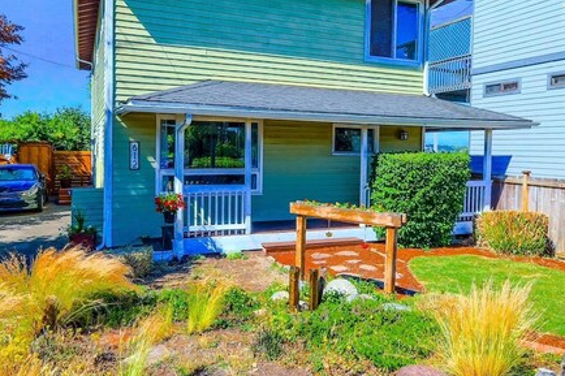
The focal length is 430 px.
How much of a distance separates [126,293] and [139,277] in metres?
1.38

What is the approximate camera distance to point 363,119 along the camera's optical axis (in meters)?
8.43

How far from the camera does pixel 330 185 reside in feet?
35.1

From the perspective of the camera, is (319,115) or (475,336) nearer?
(475,336)

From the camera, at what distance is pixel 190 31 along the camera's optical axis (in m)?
8.89

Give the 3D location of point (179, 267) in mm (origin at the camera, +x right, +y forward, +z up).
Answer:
(-1755, 7267, -1327)

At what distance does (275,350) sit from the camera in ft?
13.1

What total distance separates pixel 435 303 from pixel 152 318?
3118 millimetres

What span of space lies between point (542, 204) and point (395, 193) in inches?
125

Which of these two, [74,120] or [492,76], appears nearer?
[492,76]

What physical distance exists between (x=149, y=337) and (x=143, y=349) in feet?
0.80

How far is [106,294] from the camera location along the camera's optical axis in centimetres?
495

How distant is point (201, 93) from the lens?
7961 mm

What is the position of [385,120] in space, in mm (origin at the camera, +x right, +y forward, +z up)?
(2073, 8698, 1378)

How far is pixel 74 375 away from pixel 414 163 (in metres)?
7.11

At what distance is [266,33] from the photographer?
9697mm

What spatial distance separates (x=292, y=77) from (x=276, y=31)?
3.63ft

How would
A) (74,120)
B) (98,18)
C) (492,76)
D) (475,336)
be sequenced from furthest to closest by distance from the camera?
(74,120), (492,76), (98,18), (475,336)

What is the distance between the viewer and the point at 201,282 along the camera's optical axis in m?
5.77

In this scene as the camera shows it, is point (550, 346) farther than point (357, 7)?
No

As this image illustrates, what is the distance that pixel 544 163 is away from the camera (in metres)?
13.2

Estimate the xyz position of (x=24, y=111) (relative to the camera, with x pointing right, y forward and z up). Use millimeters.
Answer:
(-16334, 26255, 4860)

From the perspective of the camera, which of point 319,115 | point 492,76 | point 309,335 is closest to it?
point 309,335
